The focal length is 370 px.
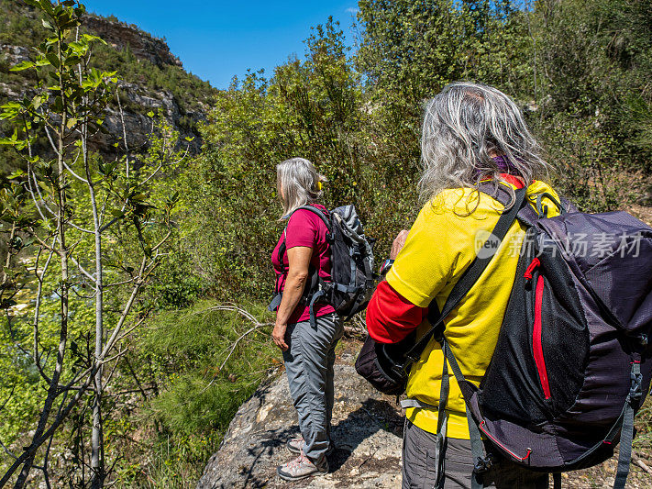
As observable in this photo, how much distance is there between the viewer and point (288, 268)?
2085 mm

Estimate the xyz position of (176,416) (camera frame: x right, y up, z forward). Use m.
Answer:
(-1.55, -1.79, 3.82)

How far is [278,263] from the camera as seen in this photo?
2121 millimetres

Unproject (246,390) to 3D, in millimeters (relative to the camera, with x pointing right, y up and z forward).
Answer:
(-858, -1558, 3971)

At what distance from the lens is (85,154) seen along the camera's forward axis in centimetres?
148

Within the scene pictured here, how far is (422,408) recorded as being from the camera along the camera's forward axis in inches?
49.6

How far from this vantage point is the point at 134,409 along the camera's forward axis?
582cm

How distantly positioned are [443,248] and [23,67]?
162 centimetres

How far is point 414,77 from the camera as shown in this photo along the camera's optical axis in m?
4.97

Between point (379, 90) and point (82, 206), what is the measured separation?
5.54 m

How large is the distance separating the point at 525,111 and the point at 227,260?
602cm

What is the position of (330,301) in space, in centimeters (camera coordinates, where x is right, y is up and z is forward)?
(2, -32, 209)

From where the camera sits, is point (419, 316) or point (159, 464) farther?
point (159, 464)

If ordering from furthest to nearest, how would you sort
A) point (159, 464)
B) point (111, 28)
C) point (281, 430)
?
1. point (111, 28)
2. point (159, 464)
3. point (281, 430)

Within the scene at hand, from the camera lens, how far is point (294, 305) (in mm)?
2002

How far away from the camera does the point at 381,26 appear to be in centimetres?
622

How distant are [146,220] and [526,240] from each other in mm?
1757

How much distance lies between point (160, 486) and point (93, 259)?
169 inches

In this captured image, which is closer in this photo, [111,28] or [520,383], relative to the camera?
[520,383]

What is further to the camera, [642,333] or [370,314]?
[370,314]

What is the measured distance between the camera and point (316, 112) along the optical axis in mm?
4534

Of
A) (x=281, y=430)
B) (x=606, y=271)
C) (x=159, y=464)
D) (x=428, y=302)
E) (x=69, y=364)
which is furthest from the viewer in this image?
(x=69, y=364)

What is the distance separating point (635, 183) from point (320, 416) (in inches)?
361
